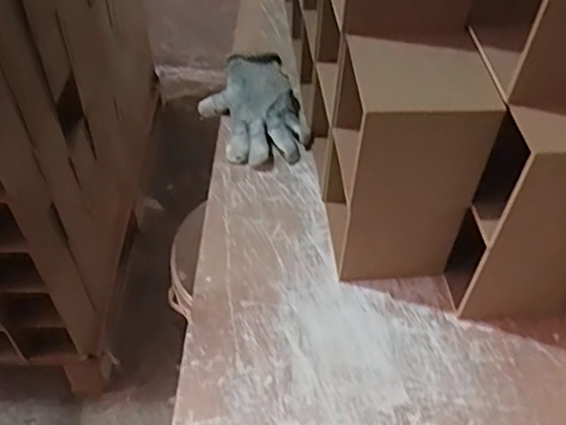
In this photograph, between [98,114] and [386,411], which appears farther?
[98,114]

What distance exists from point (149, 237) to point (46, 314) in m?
0.480

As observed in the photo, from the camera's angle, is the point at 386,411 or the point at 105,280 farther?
the point at 105,280

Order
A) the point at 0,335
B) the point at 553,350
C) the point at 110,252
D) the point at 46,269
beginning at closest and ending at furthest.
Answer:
the point at 553,350 < the point at 46,269 < the point at 0,335 < the point at 110,252

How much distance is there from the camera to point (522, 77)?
441 mm

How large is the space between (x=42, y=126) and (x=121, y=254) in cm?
47.7

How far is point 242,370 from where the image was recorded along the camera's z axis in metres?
0.543

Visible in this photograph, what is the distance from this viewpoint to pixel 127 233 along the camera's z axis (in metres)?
1.451

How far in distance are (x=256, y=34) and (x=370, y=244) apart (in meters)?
0.457

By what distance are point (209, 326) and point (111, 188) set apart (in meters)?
0.849

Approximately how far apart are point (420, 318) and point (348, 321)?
0.070 meters

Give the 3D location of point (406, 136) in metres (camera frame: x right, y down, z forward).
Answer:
(0.096, -0.059, 0.472)

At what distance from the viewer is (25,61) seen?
891 mm

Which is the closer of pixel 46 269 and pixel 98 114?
pixel 46 269

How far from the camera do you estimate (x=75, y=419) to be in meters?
1.244

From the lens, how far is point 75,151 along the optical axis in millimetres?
1163

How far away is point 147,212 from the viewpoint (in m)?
1.547

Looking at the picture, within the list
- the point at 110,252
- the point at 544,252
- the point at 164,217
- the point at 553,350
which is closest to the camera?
the point at 544,252

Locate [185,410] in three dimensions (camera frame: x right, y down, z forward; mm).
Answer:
(-84, 169, 518)

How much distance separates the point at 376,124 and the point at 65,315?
33.27 inches

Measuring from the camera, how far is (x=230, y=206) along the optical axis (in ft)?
2.223

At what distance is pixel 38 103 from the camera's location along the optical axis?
98.8 cm

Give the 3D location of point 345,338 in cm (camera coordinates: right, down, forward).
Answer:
(5.9, 11.8, 56.5)
